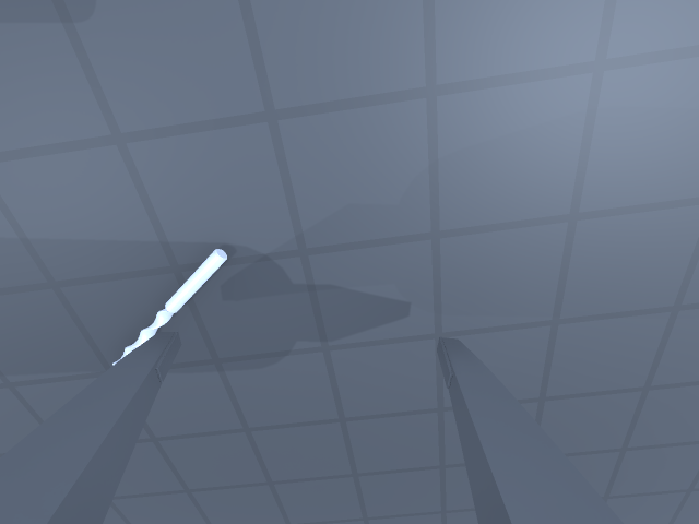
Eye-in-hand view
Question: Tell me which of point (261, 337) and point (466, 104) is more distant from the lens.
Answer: Point (261, 337)

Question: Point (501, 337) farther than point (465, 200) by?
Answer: 34 mm

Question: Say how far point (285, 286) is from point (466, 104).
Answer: 91 mm

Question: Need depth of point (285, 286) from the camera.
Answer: 155 mm

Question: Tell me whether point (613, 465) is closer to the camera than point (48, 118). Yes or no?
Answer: No

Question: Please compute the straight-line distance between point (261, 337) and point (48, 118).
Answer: 105 mm

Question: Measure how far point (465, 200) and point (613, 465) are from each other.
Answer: 194 mm

